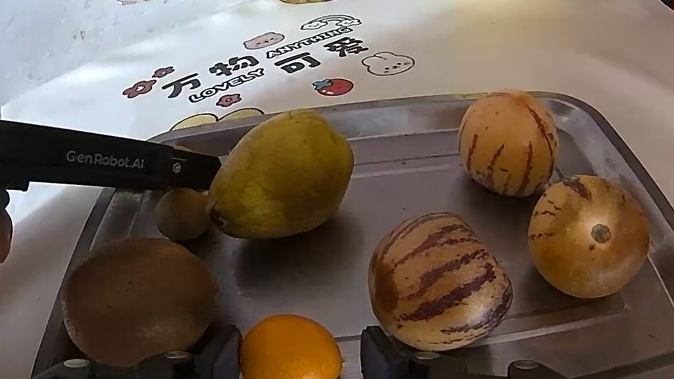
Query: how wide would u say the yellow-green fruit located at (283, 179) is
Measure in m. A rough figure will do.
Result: 0.06m
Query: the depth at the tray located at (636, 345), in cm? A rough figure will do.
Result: 14cm
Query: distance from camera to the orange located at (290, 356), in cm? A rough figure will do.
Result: 13cm
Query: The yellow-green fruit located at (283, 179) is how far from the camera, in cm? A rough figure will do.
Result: 19cm
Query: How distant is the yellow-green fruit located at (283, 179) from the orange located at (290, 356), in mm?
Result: 83mm
